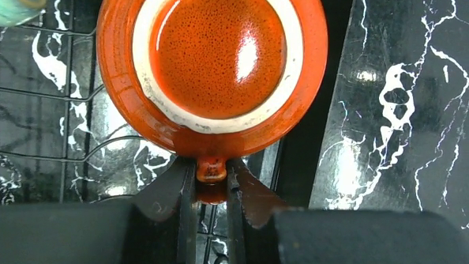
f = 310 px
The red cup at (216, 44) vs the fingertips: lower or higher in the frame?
higher
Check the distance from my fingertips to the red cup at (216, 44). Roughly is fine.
3 inches
